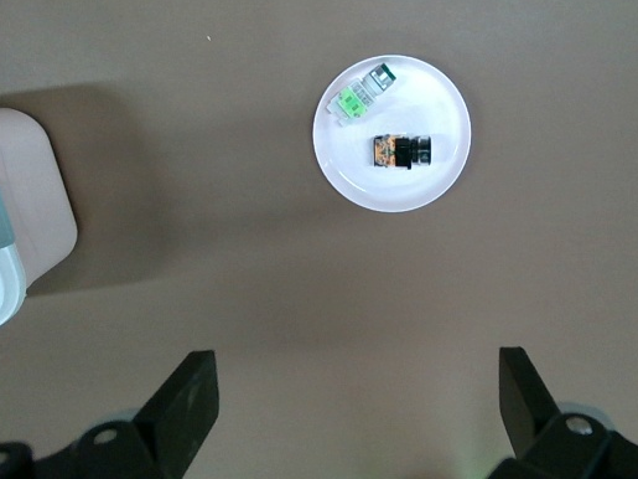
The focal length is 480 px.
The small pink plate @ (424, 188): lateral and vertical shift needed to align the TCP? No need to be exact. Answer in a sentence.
Move 57mm to the right and 5mm up.

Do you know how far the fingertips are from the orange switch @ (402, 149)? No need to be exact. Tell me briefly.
Around 401mm, I'd say.

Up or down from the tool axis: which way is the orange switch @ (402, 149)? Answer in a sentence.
Go up.

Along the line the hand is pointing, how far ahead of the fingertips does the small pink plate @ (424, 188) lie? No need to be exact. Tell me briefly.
423mm.

